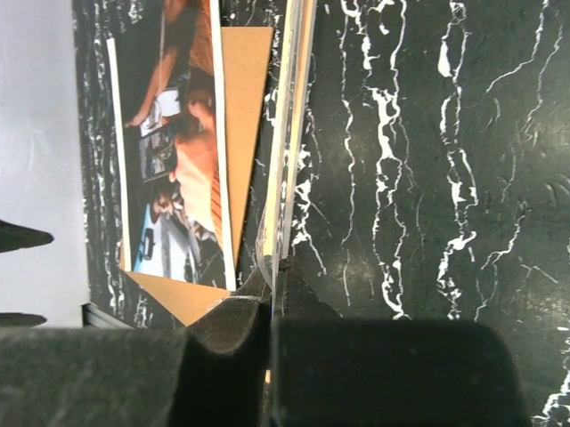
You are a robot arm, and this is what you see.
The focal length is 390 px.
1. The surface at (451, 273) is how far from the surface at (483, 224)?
0.045 m
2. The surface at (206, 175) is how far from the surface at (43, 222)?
0.473 m
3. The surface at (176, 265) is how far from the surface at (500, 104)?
0.460 m
